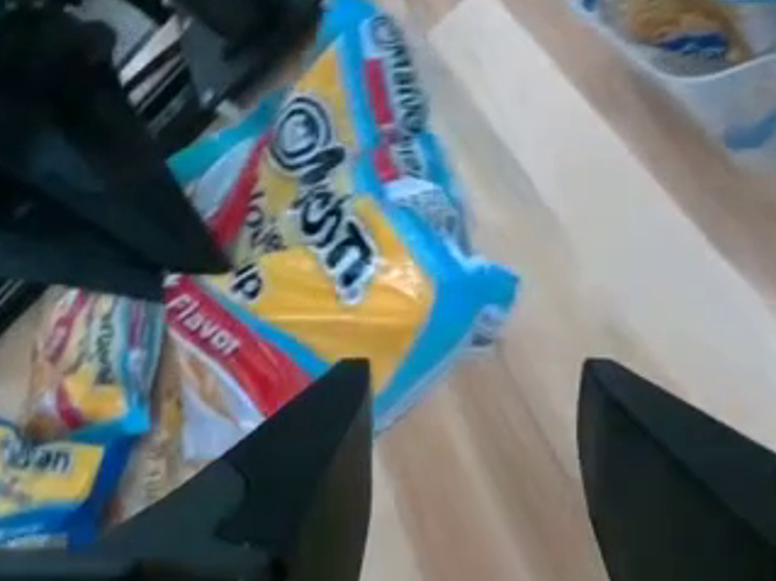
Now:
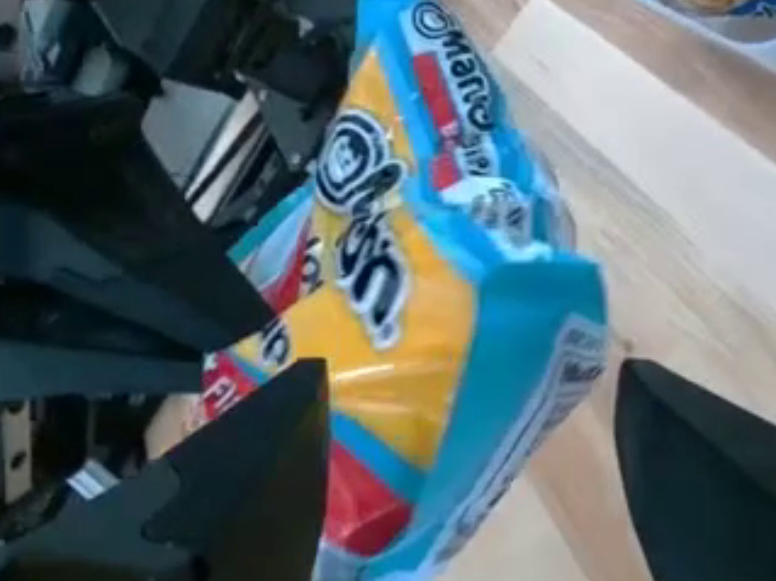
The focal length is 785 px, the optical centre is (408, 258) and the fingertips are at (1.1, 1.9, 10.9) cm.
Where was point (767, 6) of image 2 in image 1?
[695, 47]
